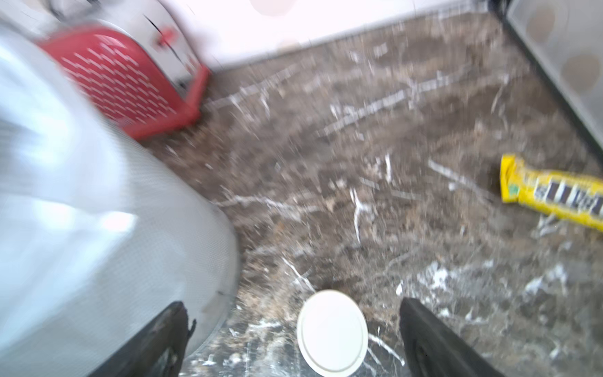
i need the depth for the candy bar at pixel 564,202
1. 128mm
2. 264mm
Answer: 2.
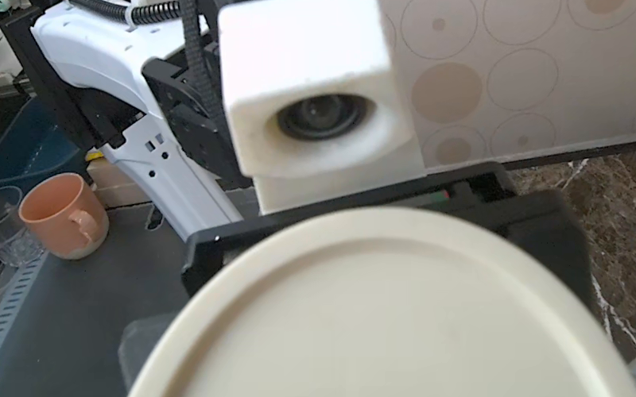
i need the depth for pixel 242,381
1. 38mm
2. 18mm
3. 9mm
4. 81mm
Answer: 4.
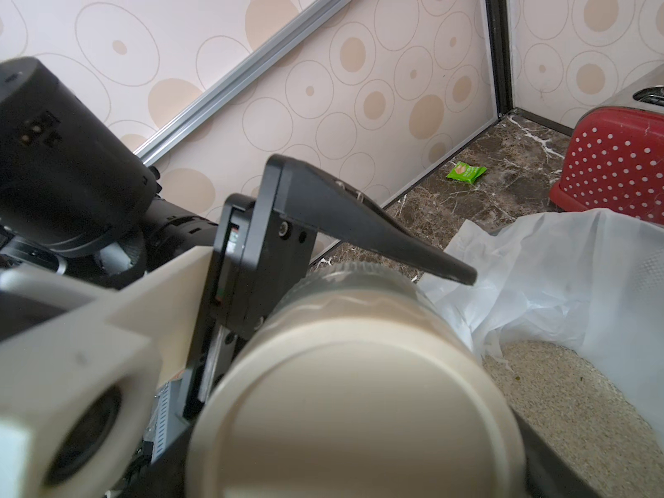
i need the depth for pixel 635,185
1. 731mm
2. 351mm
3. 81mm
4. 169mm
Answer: 2.
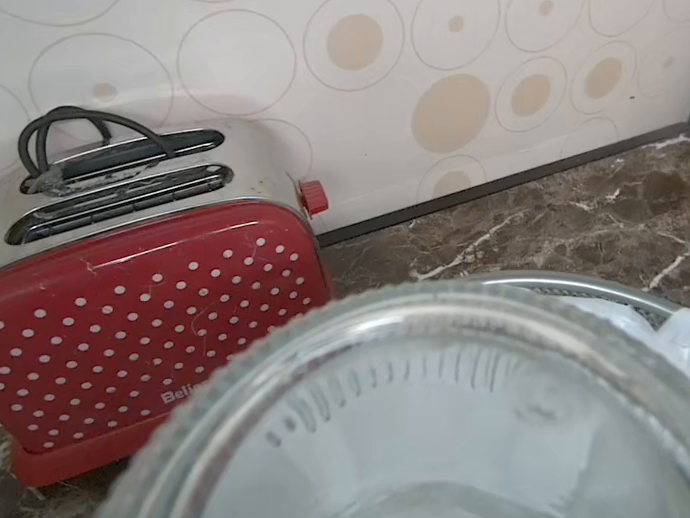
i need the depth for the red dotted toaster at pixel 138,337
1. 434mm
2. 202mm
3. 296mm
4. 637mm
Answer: 1.
